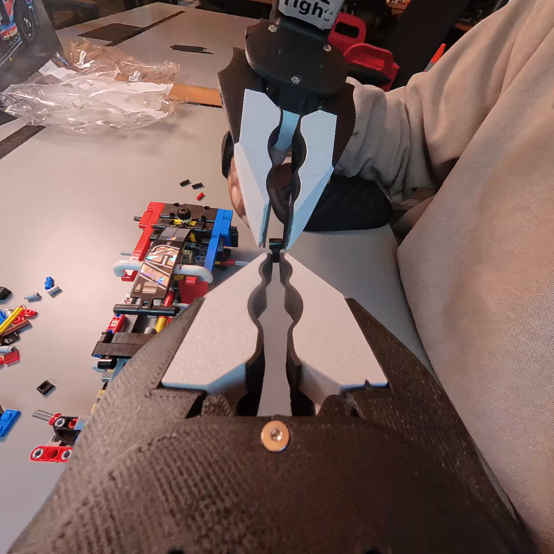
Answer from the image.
I want the depth gap: how far behind the spot at pixel x=486, y=452 is the spot at pixel x=120, y=18 in m? Just the number.
0.660

Is it the case that the spot at pixel x=523, y=184 is closer to the camera than the spot at pixel x=25, y=229?
yes

what depth is the spot at pixel x=147, y=230 at
I need it in m. Just the number.
0.228

